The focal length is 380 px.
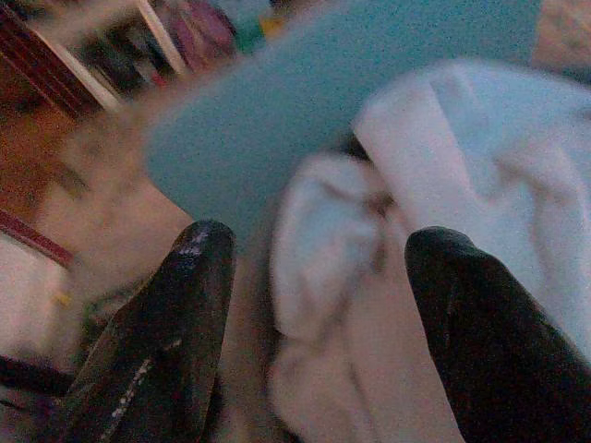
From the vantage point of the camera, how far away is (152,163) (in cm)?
30.5

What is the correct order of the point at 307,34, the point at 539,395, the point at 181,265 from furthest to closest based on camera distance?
the point at 307,34 > the point at 181,265 > the point at 539,395

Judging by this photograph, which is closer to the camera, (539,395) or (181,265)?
(539,395)

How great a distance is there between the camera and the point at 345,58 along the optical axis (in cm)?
30.1

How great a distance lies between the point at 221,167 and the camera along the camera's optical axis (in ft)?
1.061

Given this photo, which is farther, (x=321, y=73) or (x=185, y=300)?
(x=321, y=73)

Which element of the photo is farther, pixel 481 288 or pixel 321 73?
pixel 321 73

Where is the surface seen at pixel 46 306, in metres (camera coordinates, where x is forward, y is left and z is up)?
(1.090, 0.760, -0.255)

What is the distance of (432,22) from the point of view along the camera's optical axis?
1.000 ft

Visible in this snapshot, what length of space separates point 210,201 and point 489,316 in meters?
0.301

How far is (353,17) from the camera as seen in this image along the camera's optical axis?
0.287 meters

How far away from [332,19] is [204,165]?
157 millimetres

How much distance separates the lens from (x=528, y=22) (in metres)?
0.332

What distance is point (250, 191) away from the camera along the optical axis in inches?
13.56

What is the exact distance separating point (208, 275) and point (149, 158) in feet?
0.847

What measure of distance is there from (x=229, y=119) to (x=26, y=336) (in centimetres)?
107.0

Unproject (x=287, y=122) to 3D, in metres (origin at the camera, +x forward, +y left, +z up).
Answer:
(0.317, 0.011, 0.085)

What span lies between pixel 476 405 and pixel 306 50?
281mm

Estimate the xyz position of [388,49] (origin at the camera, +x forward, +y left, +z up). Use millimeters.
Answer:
(306, -74, 144)

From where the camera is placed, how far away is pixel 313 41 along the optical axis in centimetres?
28.8

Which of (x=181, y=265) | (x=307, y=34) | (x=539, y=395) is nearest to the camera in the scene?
(x=539, y=395)

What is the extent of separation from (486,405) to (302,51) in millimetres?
283

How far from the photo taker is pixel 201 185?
1.076 feet
